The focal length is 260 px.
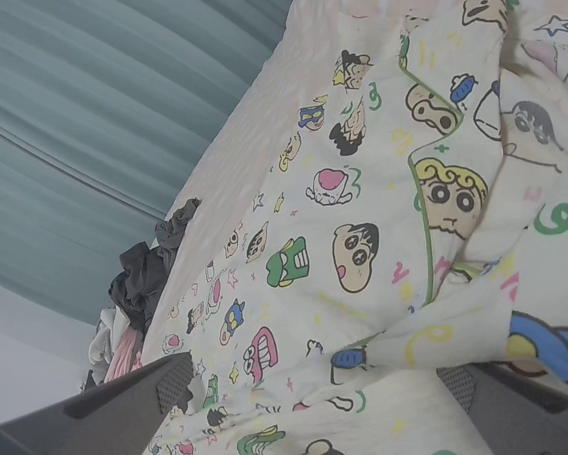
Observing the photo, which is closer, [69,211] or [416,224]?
[416,224]

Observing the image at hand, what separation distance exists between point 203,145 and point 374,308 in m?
1.547

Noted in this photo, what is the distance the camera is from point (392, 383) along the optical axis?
11.0cm

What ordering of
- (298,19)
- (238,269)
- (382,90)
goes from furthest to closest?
1. (298,19)
2. (238,269)
3. (382,90)

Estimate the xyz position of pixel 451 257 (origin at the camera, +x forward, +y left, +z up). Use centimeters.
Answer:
(10.6, -7.8, -1.4)

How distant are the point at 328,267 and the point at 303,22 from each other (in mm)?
563

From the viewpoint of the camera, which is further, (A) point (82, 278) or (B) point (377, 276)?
(A) point (82, 278)

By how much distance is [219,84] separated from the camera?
1.309 meters

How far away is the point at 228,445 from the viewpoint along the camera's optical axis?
0.620ft

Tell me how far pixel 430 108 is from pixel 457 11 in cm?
7.0

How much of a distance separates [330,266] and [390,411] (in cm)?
10.2

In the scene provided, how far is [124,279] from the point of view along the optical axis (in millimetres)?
711

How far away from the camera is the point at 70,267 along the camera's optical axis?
1788 millimetres

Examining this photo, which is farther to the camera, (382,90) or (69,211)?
(69,211)

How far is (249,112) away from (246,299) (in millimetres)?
656

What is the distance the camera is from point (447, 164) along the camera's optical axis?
0.116 meters

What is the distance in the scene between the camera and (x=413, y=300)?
119 millimetres

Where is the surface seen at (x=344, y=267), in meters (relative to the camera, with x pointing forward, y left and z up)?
(0.172, -0.041, -0.027)

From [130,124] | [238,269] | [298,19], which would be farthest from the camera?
[130,124]

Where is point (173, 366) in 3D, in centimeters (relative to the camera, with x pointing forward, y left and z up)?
(8.0, 3.8, -4.7)

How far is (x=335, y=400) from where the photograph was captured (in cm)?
13.2

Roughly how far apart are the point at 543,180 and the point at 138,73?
5.347ft
